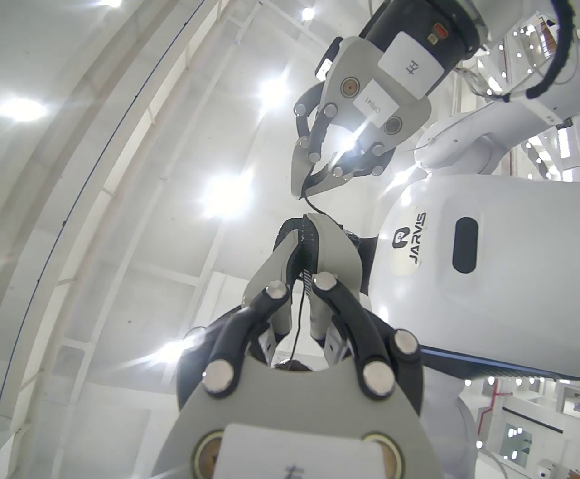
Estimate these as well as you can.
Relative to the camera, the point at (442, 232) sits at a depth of 27.3 cm.
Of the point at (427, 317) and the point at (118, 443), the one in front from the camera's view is the point at (427, 317).
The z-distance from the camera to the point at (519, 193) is 25.2 cm.
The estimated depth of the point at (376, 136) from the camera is 15.7 cm.
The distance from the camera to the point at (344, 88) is 14.0 cm.
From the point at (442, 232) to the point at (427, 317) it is 10.8 cm.
